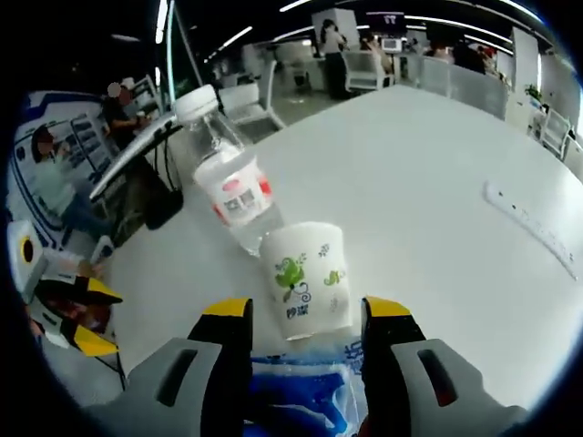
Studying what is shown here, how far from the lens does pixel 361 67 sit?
1.729m

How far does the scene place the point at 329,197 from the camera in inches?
9.88

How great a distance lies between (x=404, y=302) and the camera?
0.466ft

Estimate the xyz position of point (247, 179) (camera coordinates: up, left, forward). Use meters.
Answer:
(0.025, 0.040, 0.140)

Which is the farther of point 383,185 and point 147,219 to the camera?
point 147,219

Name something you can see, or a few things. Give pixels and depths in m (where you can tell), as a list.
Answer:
- tipped paper cup (304, 277): 0.123 m
- water bottle (230, 180)

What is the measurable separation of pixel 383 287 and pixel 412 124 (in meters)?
0.387

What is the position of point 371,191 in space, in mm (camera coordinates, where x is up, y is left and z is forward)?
(29, -93, 242)

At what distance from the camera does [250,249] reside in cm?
20.2

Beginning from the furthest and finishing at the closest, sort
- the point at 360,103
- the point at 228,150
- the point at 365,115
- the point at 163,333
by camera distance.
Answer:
1. the point at 360,103
2. the point at 365,115
3. the point at 163,333
4. the point at 228,150

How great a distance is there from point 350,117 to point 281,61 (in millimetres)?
4281

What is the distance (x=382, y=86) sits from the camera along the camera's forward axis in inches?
68.53

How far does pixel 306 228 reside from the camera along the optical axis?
14.3 centimetres

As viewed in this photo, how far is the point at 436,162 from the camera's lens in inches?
10.06

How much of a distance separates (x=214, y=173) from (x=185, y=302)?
6.53 inches

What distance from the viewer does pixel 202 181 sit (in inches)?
5.13

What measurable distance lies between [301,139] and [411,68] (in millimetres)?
4637

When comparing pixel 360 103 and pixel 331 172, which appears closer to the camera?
pixel 331 172
